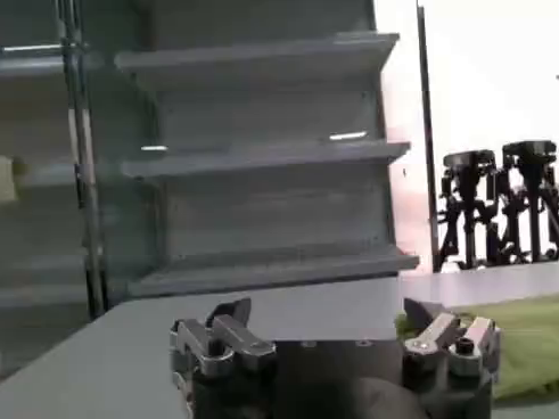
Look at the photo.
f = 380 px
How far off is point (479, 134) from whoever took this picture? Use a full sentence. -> Point (479, 134) appears at a camera distance of 5.6 ft.
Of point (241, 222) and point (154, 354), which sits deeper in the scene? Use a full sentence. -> Measured from the camera, the farther of point (241, 222) and point (154, 354) is point (241, 222).
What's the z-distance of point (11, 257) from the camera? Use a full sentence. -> The depth of point (11, 257) is 5.1 ft.
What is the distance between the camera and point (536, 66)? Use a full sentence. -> Seen from the camera, point (536, 66) lies at a depth of 5.6 ft.
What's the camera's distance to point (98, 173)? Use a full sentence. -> From the viewpoint of this photo, point (98, 173) is 3.6 ft away.
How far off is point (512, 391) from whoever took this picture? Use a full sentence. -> The range from the camera to point (512, 391) is 1.0 ft.
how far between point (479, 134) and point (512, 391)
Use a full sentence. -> The actual distance between point (479, 134) and point (512, 391) is close to 5.5 ft.
